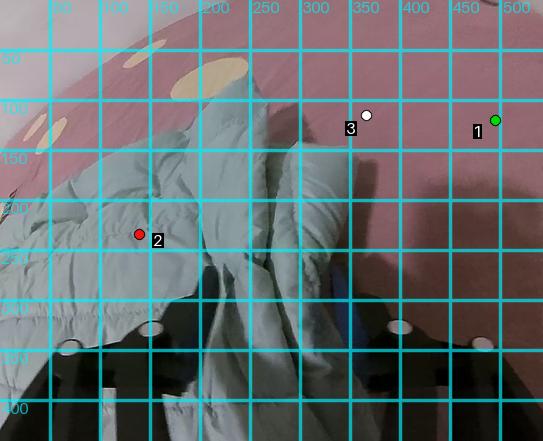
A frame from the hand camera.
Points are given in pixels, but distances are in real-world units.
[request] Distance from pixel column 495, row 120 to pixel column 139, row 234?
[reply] 29.5 cm
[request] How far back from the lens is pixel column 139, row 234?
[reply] 18.7 cm
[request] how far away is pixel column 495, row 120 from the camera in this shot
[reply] 18.3 cm
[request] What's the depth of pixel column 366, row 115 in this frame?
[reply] 22.5 cm
